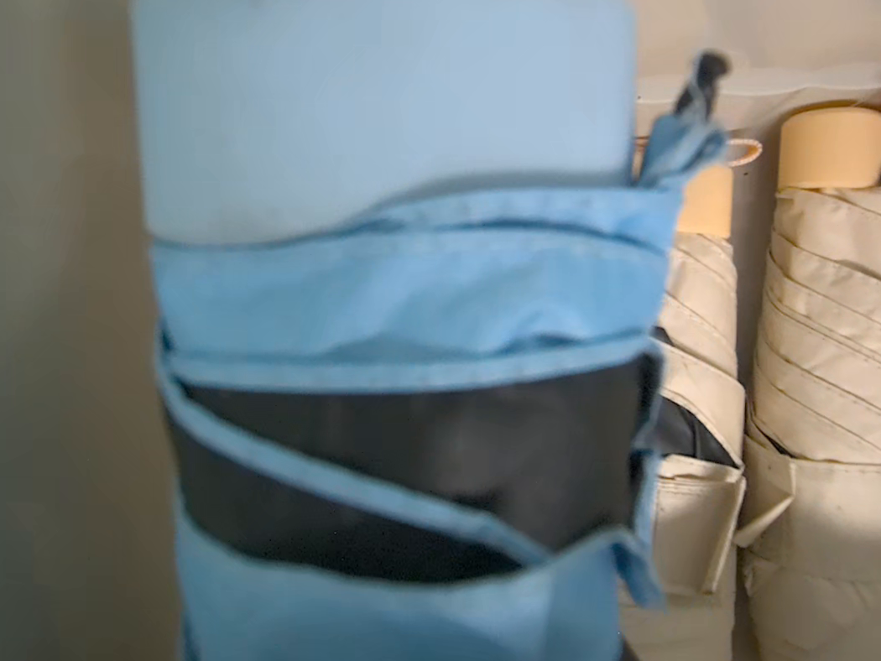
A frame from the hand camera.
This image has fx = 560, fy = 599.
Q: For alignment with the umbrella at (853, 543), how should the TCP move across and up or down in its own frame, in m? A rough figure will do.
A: Go 0.13 m right and 0.05 m down.
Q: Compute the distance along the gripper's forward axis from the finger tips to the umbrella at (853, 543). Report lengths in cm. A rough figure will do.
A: Around 5 cm to go.
